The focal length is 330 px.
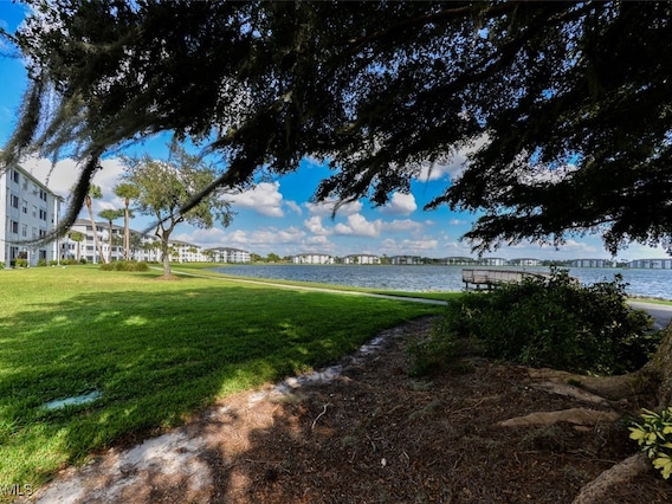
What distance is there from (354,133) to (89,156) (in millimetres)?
2681

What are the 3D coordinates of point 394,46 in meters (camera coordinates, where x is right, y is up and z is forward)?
(0.61, 2.13, 3.41)

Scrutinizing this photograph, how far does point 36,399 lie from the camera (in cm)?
358

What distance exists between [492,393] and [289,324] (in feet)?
17.0

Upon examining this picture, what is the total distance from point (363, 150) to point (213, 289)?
44.7 feet

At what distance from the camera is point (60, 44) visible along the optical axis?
2455mm

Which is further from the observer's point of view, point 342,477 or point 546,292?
point 546,292

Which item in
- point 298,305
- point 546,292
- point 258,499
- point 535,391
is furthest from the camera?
point 298,305

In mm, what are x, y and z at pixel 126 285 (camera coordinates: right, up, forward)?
(-10727, -1729, 16439)

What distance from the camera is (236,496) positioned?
2.19m

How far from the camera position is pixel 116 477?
240 centimetres

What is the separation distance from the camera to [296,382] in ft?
14.2

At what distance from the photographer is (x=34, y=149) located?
7.99ft

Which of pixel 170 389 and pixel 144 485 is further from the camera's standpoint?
pixel 170 389

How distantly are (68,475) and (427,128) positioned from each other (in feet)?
16.4

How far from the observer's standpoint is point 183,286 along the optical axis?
17.0 meters

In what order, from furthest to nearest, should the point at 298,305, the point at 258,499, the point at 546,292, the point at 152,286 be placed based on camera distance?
the point at 152,286, the point at 298,305, the point at 546,292, the point at 258,499

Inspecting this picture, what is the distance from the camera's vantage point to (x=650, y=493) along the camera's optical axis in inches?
68.9

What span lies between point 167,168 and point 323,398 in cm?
2154

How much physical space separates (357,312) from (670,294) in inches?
1050

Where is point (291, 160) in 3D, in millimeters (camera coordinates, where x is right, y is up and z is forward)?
(-557, 1141, 4057)

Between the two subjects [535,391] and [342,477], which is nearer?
[342,477]

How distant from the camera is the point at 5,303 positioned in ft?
31.3
